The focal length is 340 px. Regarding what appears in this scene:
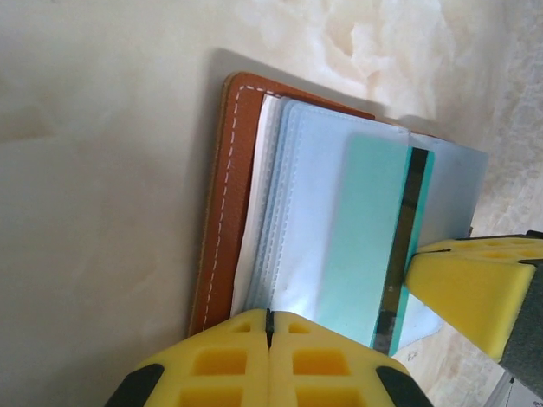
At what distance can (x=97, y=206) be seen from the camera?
0.210ft

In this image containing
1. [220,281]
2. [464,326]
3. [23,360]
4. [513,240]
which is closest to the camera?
[23,360]

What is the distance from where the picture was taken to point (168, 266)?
0.254ft

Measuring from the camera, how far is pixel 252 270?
0.286 feet

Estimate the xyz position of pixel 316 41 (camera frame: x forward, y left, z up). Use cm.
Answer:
(9.4, -1.2, 4.5)

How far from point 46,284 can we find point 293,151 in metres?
0.059

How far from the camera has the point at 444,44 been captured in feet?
0.480

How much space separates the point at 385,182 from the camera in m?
0.114

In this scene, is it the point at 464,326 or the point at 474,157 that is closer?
the point at 464,326

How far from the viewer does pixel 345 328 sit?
0.120m

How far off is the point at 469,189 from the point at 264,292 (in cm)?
12.7

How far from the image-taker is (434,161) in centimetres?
13.3

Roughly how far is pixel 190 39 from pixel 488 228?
0.272 metres

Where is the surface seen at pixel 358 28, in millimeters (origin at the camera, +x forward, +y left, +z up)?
(105, -27, 54)

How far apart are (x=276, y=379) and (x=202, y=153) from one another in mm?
49

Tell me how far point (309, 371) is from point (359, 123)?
67 millimetres

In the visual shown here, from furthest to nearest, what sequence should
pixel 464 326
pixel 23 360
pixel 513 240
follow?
pixel 513 240, pixel 464 326, pixel 23 360

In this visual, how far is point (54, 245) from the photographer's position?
6.0 centimetres

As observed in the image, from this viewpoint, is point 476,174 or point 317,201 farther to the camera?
point 476,174

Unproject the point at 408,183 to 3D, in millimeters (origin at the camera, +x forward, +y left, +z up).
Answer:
(123, -49, 7)

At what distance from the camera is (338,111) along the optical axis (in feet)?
0.325

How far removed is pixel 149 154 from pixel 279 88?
0.111ft

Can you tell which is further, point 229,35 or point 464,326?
point 464,326
